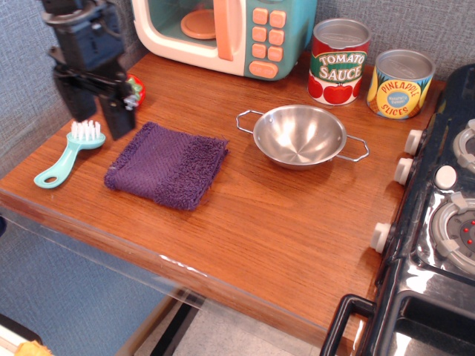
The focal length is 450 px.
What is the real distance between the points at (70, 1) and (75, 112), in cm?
11.7
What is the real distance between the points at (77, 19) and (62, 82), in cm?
8.0
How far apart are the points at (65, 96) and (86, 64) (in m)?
0.059
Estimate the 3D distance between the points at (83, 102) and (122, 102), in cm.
7.8
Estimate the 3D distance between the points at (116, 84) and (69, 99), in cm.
7.1
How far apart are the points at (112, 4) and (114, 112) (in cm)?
8.8
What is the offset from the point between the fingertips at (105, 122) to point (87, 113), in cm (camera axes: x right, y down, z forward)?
-2.1, -1.0, 1.3
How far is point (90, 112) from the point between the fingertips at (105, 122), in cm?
2.7
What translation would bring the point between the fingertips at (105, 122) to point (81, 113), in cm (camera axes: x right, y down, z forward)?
-2.6, -0.9, 0.7
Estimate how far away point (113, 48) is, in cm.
38.8
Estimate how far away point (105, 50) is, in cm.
38.2
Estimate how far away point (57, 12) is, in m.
0.347
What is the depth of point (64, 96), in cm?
41.7
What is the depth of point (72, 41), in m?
0.357
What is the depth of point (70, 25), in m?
0.346
